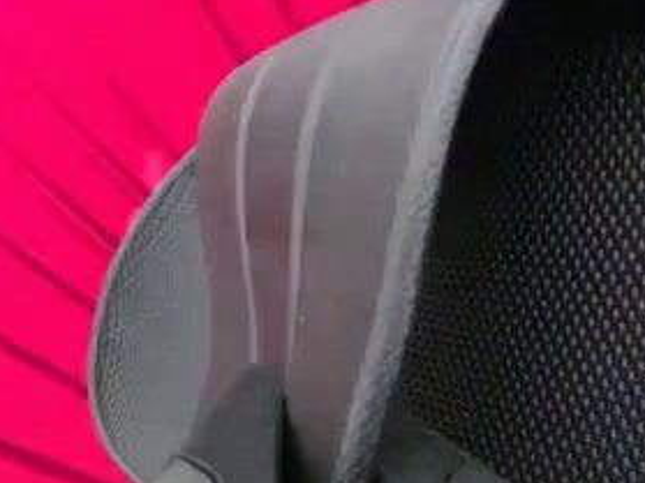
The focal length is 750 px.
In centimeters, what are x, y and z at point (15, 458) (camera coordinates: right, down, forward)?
(-10.6, 7.5, 24.3)

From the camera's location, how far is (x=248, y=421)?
0.081 meters

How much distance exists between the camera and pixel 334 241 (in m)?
0.089

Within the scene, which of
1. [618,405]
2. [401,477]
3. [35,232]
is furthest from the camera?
[35,232]

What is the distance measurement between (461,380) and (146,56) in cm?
21.8

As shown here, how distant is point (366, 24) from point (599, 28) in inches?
2.00

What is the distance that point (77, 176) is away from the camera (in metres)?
0.277

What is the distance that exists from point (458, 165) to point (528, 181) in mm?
12

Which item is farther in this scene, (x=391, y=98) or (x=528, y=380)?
(x=528, y=380)

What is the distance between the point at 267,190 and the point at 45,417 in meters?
0.188

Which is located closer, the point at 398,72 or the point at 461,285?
the point at 398,72

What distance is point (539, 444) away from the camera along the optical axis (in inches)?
5.13

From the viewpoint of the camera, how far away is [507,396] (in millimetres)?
134

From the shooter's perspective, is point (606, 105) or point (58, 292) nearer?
point (606, 105)

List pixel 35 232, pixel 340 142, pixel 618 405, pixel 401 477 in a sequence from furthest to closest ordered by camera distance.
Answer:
pixel 35 232
pixel 618 405
pixel 340 142
pixel 401 477

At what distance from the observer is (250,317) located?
11.2 cm

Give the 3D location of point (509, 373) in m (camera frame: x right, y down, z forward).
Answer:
(0.032, 0.023, 0.134)

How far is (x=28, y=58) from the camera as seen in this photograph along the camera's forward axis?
255mm

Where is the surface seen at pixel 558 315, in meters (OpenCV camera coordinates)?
(0.039, 0.013, 0.132)

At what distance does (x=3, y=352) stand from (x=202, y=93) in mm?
148

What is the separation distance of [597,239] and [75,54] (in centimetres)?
21.2

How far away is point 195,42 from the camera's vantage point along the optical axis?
318 millimetres

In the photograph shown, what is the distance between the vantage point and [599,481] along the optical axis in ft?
0.413
